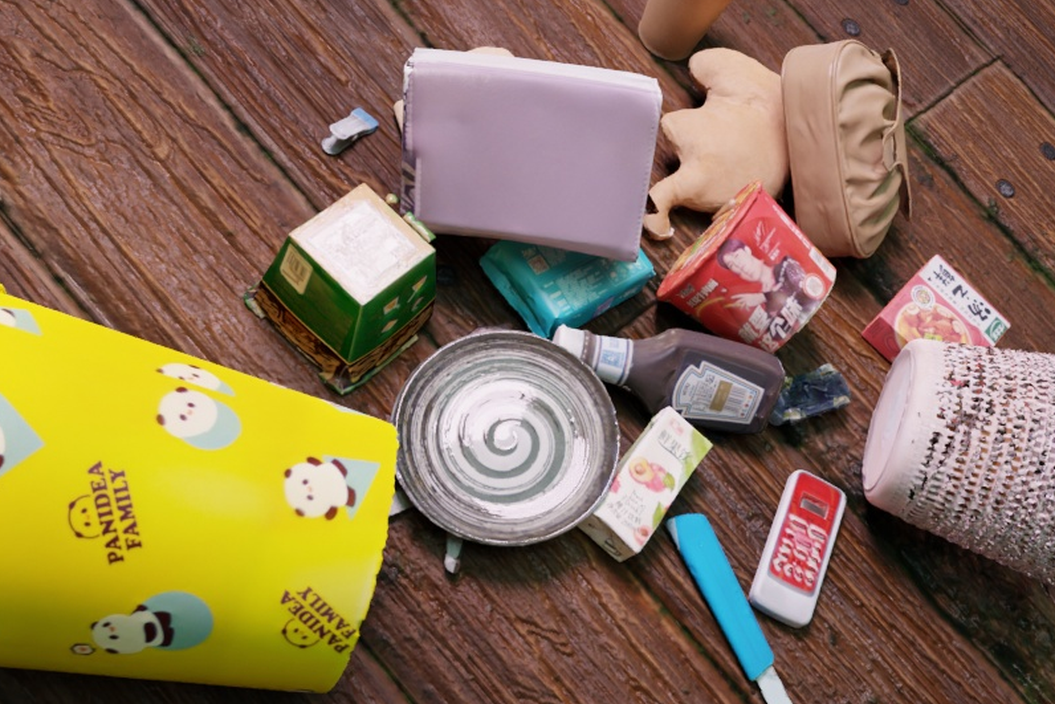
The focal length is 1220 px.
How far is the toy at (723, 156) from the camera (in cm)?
116.5
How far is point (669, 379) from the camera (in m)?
1.005
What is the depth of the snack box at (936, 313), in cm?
118.1
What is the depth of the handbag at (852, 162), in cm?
115.8
